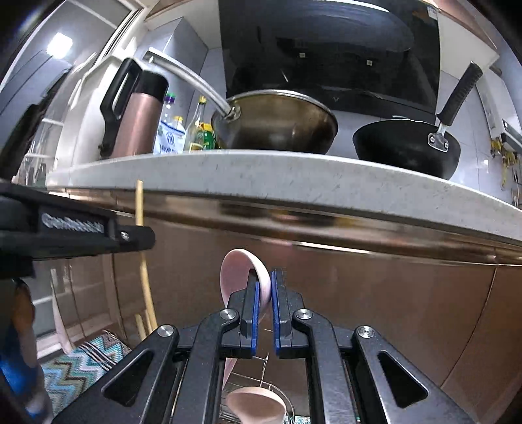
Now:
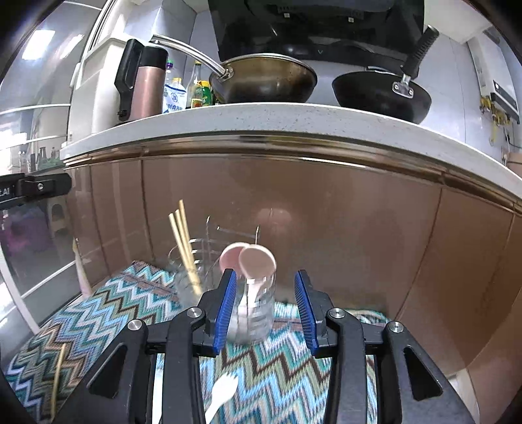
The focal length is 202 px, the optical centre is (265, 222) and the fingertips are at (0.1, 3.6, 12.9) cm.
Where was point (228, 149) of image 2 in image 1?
[226, 223]
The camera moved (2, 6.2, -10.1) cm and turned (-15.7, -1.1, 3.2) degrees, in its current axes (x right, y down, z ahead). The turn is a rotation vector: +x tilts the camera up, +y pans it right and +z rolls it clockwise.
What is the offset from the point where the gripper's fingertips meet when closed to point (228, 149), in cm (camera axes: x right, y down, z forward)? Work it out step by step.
In image 1: (226, 223)
Lens distortion: too large to triangulate
Estimated depth ≈ 29.4 cm
Right of the camera ≈ -5.7 cm
Down from the camera ≈ -11.3 cm
Offset = (right, down, depth) - fingertips = (-5.7, -11.3, 29.4) - (0.1, 3.6, 12.9) = (-5.8, -14.9, 16.5) cm
If I closed now, would that point be between the fingertips? no
